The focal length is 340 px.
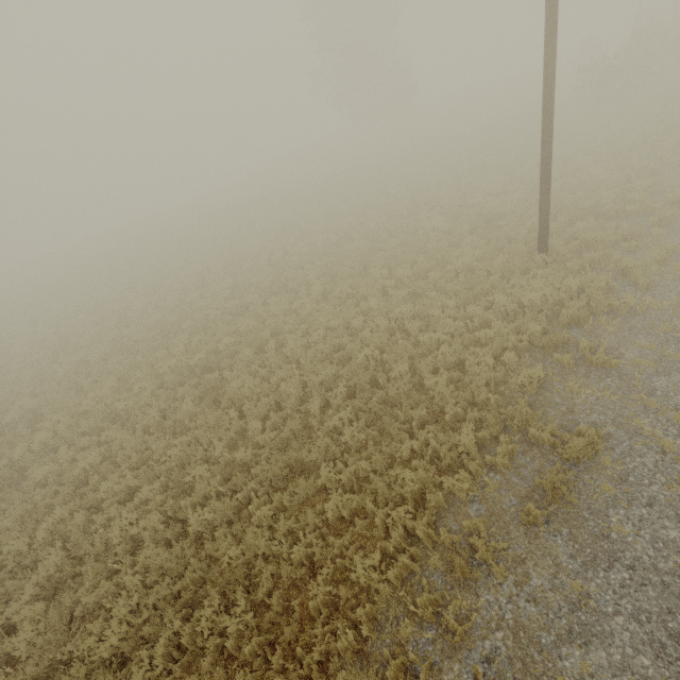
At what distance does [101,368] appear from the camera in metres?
13.1

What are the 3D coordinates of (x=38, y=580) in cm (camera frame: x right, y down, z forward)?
(-579, 463, 654)

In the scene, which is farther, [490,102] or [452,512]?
[490,102]

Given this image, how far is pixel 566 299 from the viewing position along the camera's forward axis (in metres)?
8.59

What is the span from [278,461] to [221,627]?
279cm

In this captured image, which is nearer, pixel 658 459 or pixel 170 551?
pixel 658 459

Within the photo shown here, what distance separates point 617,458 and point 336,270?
10515 mm

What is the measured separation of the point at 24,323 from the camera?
837 inches

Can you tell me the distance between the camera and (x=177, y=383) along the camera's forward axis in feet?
36.8

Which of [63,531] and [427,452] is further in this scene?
[63,531]

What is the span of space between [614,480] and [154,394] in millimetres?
12052

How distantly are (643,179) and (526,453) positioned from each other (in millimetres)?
12616

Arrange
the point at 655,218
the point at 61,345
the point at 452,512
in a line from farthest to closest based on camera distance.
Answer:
the point at 61,345
the point at 655,218
the point at 452,512

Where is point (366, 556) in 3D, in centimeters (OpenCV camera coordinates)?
(43, 360, 566)

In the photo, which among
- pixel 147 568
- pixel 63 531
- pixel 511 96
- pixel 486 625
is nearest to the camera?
pixel 486 625

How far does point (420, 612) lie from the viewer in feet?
15.2

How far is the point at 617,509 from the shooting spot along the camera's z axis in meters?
4.99

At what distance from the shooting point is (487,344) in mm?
8562

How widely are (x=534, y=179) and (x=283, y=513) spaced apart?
1773cm

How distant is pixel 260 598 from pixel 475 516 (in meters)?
3.75

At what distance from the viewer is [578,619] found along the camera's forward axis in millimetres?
4219
